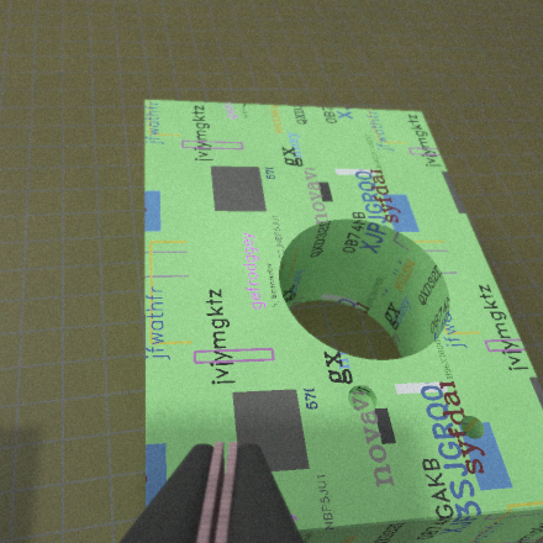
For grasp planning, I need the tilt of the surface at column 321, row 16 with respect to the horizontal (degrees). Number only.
0

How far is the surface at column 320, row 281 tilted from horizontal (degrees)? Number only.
90

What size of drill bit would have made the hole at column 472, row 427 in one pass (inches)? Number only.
0.3

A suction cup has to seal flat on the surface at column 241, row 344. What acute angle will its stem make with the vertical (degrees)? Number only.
0

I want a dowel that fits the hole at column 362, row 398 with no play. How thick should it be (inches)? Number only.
0.3

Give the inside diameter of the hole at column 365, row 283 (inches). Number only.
2.2

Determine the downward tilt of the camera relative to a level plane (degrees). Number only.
51

